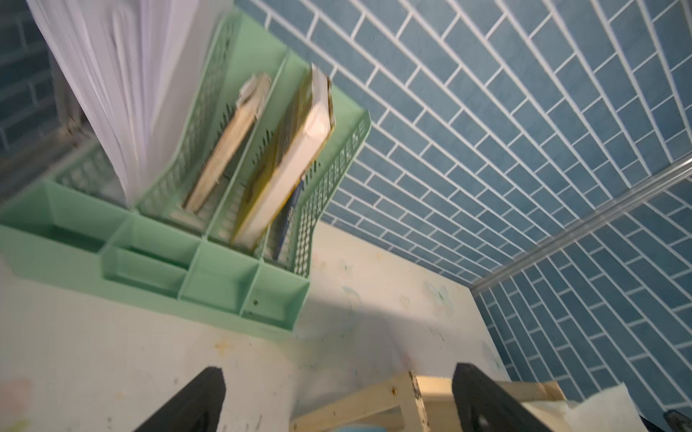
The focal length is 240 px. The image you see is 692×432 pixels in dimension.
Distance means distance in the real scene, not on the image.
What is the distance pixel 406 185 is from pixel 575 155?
416 millimetres

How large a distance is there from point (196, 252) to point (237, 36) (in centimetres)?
32.2

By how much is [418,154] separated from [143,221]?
505 millimetres

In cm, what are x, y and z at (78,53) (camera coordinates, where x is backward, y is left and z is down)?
(-21.0, 22.4, -14.5)

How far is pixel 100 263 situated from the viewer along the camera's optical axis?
0.862 ft

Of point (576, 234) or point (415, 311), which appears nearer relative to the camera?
point (415, 311)

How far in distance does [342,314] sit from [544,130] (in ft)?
1.90

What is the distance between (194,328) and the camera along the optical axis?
340 millimetres

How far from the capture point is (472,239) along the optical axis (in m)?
0.78

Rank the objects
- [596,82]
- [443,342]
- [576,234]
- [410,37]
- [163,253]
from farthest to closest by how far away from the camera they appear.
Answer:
[576,234]
[443,342]
[596,82]
[410,37]
[163,253]

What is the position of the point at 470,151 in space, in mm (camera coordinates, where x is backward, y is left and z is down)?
(-550, -300, -169)

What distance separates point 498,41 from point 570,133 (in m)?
0.31

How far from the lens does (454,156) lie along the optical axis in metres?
0.56

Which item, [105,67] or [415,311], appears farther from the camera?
[415,311]

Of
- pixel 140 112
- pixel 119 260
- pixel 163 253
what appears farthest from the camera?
pixel 163 253

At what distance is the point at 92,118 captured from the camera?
236mm

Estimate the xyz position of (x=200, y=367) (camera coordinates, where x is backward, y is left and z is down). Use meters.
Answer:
(-0.319, 0.182, 0.167)

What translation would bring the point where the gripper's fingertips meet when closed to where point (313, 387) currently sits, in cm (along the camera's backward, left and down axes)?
(-28.8, 3.9, 18.1)

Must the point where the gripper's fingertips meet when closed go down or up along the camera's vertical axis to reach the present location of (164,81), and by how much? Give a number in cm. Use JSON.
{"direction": "up", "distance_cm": 19.7}

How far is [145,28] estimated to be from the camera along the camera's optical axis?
218mm

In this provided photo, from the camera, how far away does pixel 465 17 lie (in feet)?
1.21

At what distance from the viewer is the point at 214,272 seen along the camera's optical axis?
1.195 ft

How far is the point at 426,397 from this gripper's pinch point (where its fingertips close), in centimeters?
15.6

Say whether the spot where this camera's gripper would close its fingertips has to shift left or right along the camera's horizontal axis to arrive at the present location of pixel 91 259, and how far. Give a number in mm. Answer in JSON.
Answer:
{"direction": "left", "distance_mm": 259}

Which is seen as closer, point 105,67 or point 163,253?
point 105,67

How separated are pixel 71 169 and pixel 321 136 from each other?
31.1 cm

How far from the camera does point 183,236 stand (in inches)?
12.46
